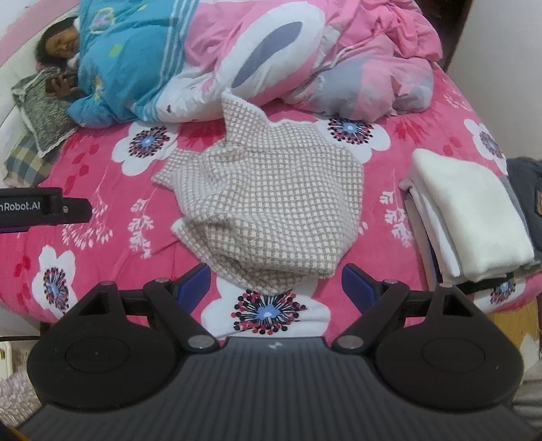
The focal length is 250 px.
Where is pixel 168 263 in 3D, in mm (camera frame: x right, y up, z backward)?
(-224, -117, -496)

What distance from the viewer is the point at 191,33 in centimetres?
58.8

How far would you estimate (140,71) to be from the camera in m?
0.59

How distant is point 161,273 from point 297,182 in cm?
34.0

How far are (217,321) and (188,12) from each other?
820 mm

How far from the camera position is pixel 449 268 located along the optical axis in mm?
364

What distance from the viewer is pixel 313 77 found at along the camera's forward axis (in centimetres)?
63.1

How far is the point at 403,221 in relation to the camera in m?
0.53

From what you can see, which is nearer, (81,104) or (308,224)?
(308,224)

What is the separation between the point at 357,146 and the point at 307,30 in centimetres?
34.3

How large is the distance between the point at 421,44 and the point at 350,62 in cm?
51.2

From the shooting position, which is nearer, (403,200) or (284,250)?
(284,250)

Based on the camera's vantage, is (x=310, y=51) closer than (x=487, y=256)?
No

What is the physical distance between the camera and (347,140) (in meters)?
0.65

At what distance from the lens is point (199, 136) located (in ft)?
2.19

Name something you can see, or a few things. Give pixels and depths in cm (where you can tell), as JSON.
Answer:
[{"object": "duvet", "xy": [271, 57], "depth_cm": 55.3}, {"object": "dark garment", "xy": [524, 200]}]

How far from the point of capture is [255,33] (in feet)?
1.76

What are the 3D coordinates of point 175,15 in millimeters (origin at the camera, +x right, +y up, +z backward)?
(-288, 570, -543)
